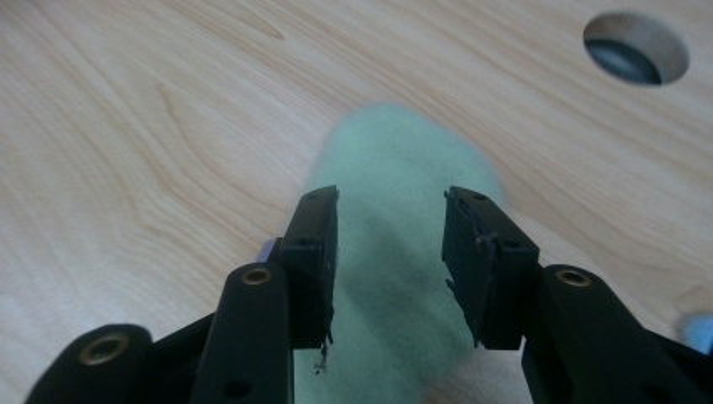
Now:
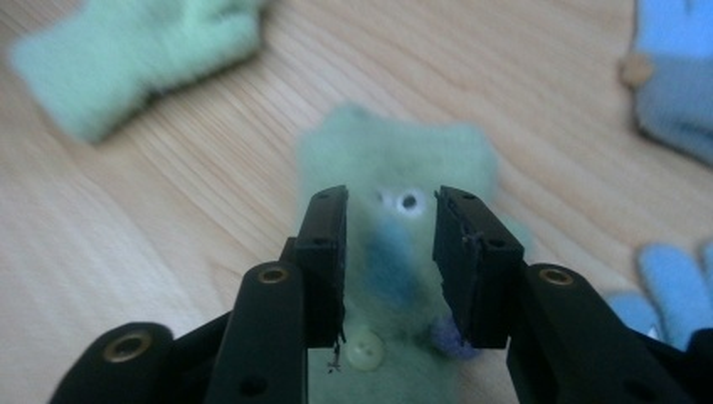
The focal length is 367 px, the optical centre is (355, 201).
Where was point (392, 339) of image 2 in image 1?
moved
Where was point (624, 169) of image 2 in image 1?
out of view
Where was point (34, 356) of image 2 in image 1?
out of view
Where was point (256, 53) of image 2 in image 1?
out of view
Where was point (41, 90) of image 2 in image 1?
out of view
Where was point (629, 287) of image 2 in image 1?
out of view
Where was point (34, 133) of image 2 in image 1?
out of view
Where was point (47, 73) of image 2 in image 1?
out of view
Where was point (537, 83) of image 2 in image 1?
out of view
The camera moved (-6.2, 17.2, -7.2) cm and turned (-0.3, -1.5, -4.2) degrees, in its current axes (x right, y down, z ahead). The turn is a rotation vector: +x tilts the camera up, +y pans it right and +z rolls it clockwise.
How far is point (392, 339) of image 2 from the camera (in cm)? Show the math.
Match in image 1: it moved, so can't triangulate
Depth ≈ 9.5 cm
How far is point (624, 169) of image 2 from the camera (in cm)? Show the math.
Match in image 1: out of view, so can't triangulate
Depth ≈ 14.9 cm
